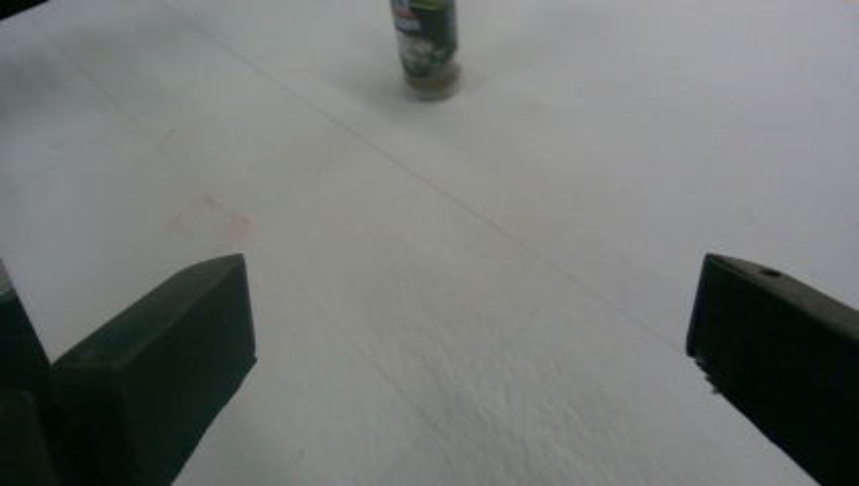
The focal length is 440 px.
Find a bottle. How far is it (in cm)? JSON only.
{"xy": [428, 47], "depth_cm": 25.7}
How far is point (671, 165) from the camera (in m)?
0.24
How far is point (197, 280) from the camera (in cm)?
7.7
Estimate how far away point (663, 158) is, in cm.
24.2
